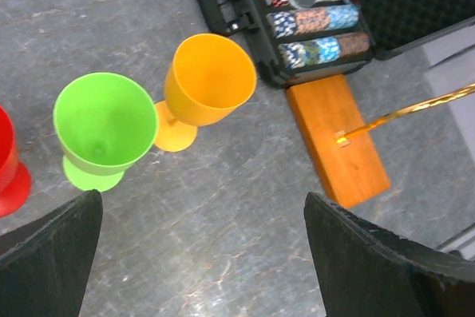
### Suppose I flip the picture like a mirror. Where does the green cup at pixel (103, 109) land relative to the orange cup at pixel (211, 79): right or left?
right

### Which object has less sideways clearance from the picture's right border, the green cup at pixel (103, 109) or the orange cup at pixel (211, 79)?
the orange cup

